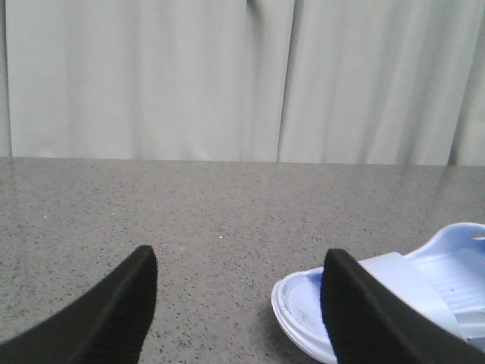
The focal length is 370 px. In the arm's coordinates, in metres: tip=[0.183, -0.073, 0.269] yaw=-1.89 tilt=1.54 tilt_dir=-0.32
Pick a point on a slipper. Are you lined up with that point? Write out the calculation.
Slipper: at (438, 278)
Going straight down, the gripper lands: below the picture
Error right in the picture ≈ 0.200 m
Error up in the picture ≈ 0.189 m
Picture right, in the arm's axes = (cos(yaw), sin(yaw)) = (cos(-1.89), sin(-1.89)) = (-0.314, -0.949)
Picture up, in the arm's axes = (-sin(yaw), cos(yaw)) = (0.949, -0.314)
Move = error right × picture right + error up × picture up = 0.200 × (-0.314, -0.949) + 0.189 × (0.949, -0.314) = (0.117, -0.249) m
New position = tip + move = (0.183, -0.073) + (0.117, -0.249) = (0.300, -0.322) m
Length of the move = √(0.117² + (-0.249)²) = 0.275 m
Lined up (within 0.02 m)? 0.275 ≥ 0.02, so no
